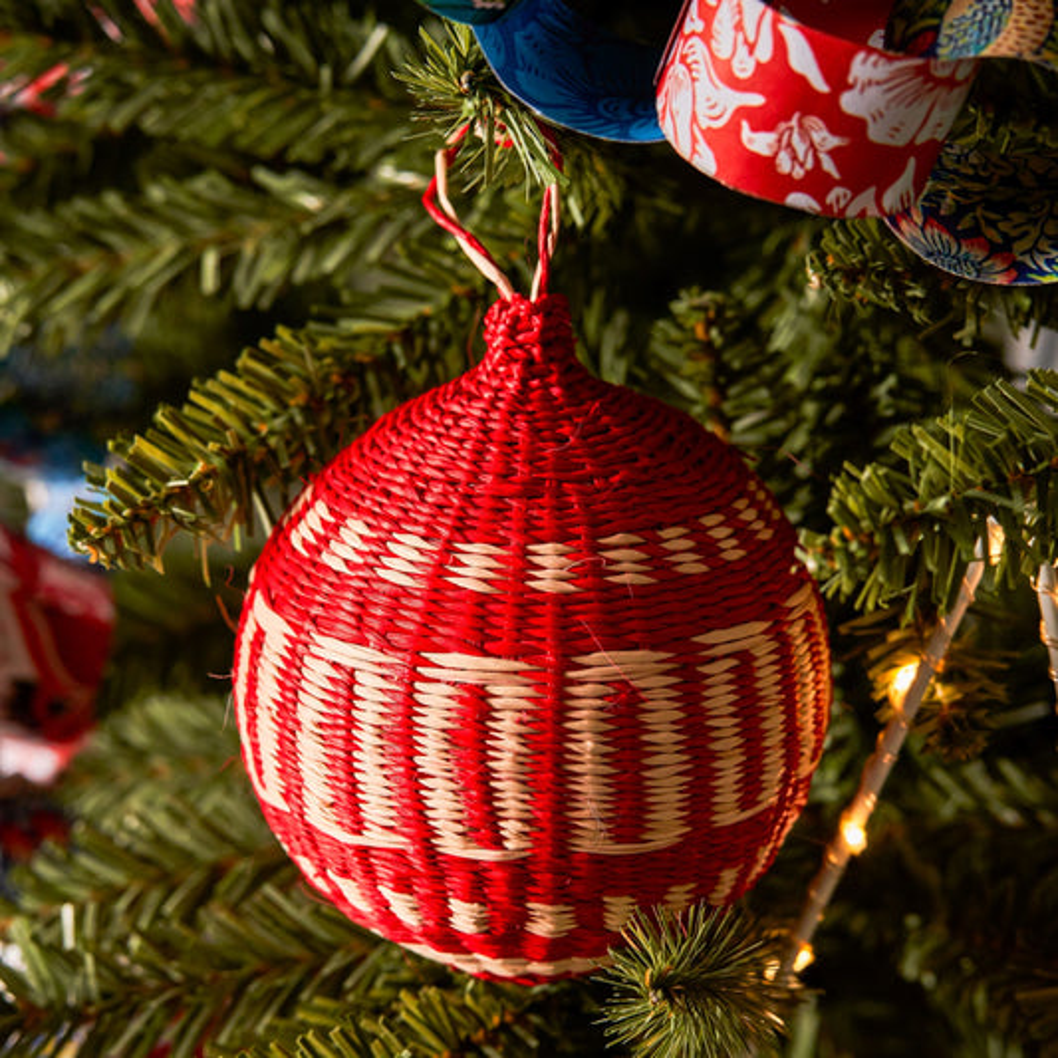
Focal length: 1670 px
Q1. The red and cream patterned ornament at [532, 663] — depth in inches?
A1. 8.3 in

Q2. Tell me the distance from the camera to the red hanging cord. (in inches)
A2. 8.9 in

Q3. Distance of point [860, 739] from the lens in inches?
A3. 11.9 in

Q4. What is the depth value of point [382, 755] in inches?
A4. 8.5 in

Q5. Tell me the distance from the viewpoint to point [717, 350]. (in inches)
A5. 10.9 in

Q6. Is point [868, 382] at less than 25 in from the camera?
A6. yes

